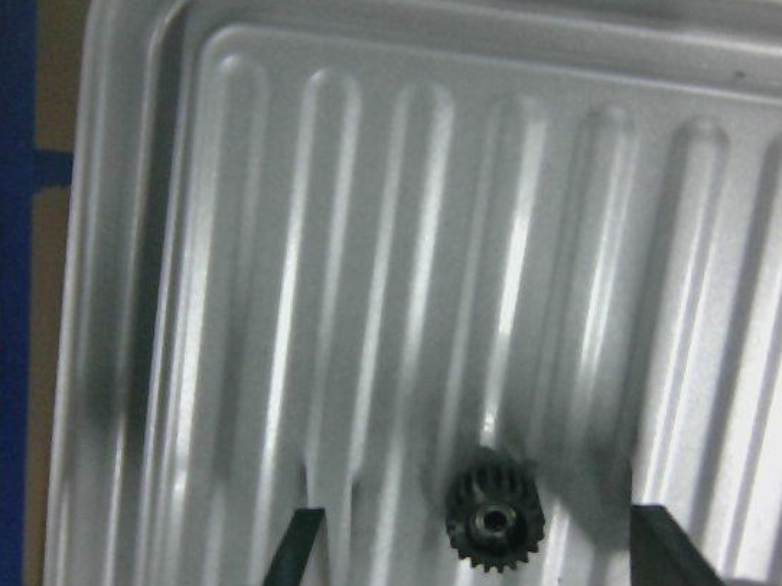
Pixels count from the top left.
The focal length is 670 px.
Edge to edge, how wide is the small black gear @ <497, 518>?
21 mm.

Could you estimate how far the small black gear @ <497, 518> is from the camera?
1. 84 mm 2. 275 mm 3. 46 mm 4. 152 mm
4

